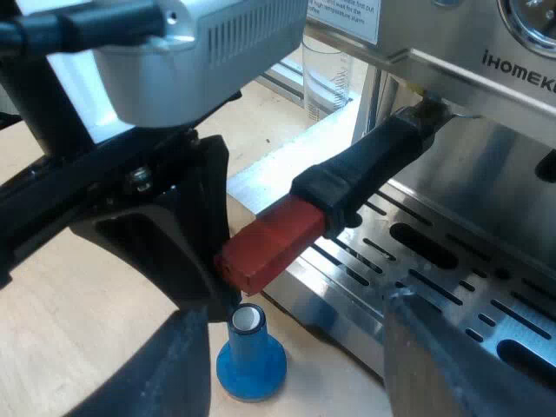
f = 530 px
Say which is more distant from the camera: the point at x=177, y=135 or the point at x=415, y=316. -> The point at x=177, y=135.
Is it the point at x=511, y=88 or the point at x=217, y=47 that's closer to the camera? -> The point at x=217, y=47.
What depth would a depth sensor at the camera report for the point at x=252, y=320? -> ~33.6 centimetres.
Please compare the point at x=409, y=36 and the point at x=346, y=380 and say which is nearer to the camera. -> The point at x=409, y=36.
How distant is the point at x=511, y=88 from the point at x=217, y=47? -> ~12.0 centimetres.
